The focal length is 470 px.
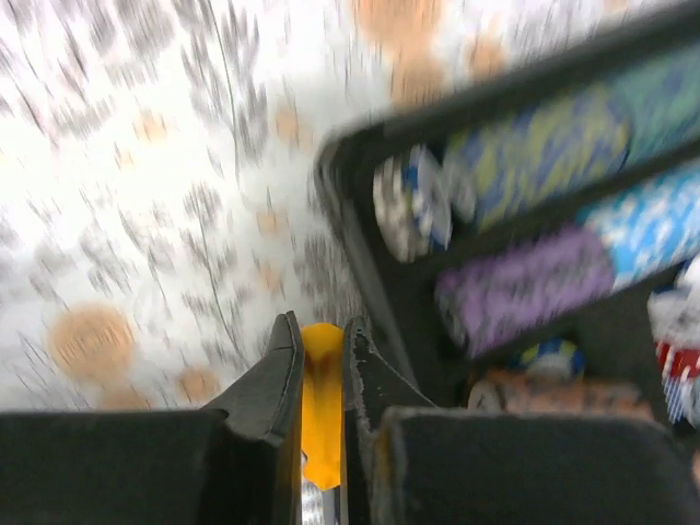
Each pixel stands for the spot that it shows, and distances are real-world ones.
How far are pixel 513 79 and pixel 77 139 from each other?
188 mm

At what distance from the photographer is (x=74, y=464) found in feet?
0.101

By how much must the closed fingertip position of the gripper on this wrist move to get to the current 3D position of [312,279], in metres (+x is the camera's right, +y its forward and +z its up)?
(-0.011, 0.094, 0.011)

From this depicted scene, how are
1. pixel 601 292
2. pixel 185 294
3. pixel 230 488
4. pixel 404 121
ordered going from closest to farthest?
pixel 230 488, pixel 404 121, pixel 601 292, pixel 185 294

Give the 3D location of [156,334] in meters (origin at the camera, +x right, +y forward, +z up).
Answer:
(-0.096, 0.229, -0.036)

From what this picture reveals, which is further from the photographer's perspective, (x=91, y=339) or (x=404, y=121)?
(x=91, y=339)

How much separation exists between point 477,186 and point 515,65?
3.94 inches

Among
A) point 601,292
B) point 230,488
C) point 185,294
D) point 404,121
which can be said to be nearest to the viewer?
point 230,488

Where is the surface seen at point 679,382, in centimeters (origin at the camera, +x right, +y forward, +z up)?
(16.7, 24.6, -6.1)

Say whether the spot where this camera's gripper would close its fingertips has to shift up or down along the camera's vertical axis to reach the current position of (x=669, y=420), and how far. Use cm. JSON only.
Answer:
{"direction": "down", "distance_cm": 6.3}

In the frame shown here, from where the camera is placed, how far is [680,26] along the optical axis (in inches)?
8.14

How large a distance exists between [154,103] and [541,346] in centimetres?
20.9

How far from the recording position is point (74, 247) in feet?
0.693

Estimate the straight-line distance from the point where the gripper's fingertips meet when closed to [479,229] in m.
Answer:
0.082

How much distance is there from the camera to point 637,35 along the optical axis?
0.203 m

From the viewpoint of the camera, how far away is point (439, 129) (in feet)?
0.623

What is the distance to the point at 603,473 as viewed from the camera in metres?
0.032

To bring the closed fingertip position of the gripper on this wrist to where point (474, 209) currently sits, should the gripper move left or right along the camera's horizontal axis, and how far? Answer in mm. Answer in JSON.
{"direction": "right", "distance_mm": 57}

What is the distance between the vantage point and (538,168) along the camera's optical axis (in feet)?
0.624

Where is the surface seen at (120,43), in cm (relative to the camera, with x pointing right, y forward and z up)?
(-9.9, 19.9, 9.5)

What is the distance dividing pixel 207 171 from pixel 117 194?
4.2 cm

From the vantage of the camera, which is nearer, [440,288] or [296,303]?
[440,288]

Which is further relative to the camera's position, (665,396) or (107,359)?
(665,396)

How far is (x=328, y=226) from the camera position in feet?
0.785

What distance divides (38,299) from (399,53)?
20.7 centimetres

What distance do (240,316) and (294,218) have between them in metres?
0.057

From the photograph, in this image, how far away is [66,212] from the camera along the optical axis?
207 millimetres
